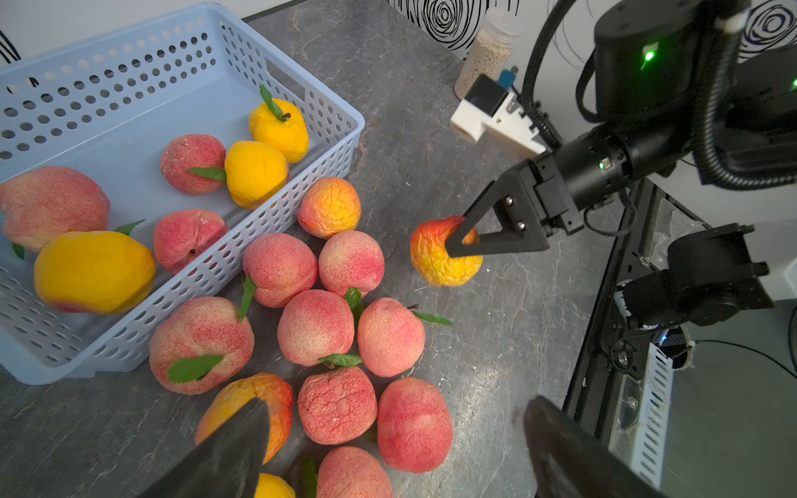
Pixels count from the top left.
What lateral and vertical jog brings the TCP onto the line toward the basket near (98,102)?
0.332m to the left / 0.087m up

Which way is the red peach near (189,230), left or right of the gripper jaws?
left

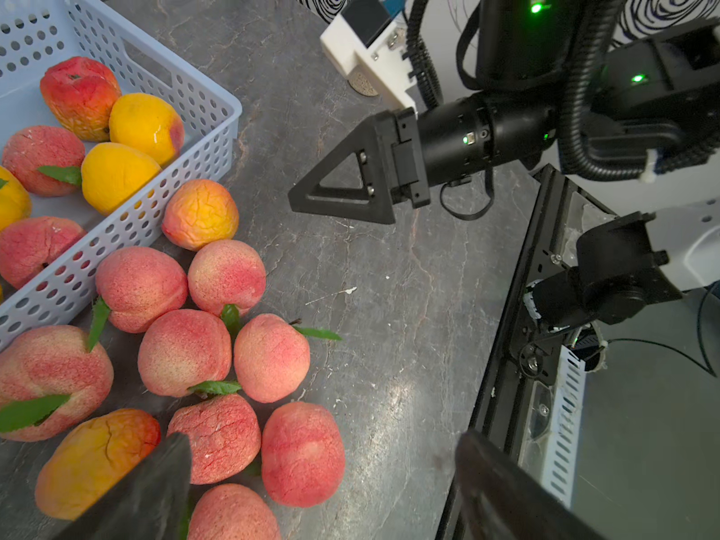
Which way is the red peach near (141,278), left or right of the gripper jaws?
left

